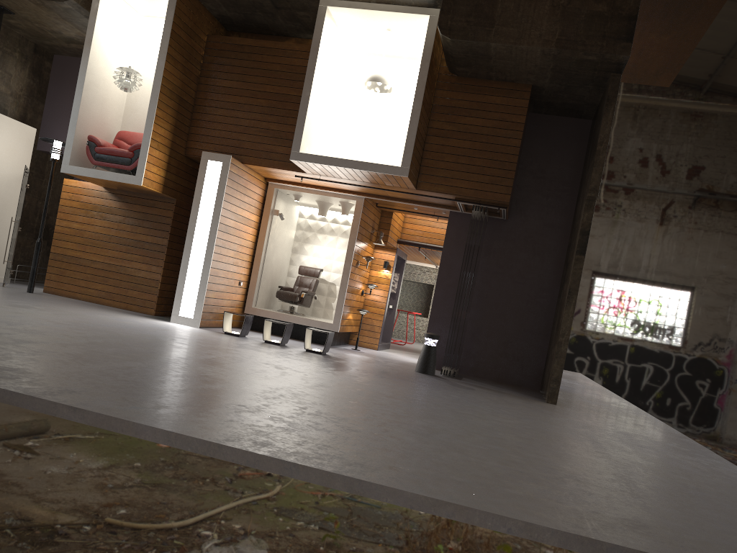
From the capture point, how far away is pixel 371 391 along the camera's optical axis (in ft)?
24.1

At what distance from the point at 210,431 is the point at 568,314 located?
706 centimetres

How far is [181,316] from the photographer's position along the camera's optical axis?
37.0ft

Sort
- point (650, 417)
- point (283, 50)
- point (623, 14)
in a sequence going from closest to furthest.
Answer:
point (623, 14), point (650, 417), point (283, 50)

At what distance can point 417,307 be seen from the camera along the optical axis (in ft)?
74.5

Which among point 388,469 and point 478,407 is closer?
point 388,469

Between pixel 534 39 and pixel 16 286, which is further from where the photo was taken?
pixel 16 286

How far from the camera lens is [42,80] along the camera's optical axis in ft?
45.6

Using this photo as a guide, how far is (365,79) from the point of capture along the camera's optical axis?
1080 centimetres

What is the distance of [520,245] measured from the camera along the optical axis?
11.9m

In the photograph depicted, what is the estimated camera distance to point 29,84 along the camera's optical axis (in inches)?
535

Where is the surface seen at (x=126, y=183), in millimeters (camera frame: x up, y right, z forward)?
(2142, -4171, 10979)

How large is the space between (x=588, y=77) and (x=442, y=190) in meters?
2.83

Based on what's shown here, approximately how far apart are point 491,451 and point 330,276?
9470mm

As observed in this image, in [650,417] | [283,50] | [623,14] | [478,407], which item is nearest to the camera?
[478,407]

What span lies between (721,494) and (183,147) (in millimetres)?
10197

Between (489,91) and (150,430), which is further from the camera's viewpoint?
(489,91)

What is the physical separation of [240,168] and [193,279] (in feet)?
7.19

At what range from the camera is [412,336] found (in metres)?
21.8

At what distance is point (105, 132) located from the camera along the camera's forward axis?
11853 millimetres

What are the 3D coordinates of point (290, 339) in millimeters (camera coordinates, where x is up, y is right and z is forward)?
(-613, -1539, 12563)

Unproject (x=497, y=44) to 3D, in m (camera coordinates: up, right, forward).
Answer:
(3.87, 1.89, 9.34)

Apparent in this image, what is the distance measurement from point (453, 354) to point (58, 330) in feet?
20.3
